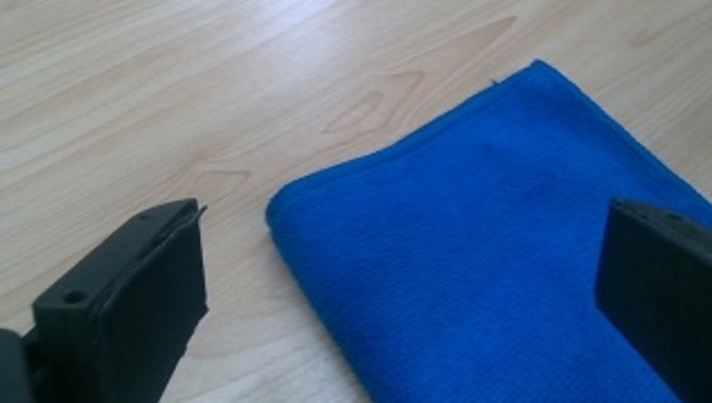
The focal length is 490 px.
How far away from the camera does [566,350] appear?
165 mm

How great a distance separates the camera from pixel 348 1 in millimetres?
264

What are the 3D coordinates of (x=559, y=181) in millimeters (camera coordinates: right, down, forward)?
(84, -8, 203)

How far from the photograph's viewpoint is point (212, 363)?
0.160m

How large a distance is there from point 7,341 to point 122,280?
1.5 cm

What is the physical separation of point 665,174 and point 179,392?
0.205 metres

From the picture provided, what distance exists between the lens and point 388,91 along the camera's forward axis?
0.231 metres

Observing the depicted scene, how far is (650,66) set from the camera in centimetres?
25.3

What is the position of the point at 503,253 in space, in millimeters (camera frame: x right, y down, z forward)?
(55, 19, 184)

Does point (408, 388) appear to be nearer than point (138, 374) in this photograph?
No

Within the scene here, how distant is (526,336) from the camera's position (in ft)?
0.549

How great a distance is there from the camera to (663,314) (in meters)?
0.082

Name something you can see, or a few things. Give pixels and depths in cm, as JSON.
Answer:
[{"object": "cloth", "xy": [499, 264], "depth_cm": 18.1}]

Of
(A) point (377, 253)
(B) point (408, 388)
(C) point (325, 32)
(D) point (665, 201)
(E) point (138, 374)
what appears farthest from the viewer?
(C) point (325, 32)

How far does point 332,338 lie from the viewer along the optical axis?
0.549ft

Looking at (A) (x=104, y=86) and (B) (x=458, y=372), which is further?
(A) (x=104, y=86)

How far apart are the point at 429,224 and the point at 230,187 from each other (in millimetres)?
80

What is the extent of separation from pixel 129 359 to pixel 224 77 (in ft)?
0.595
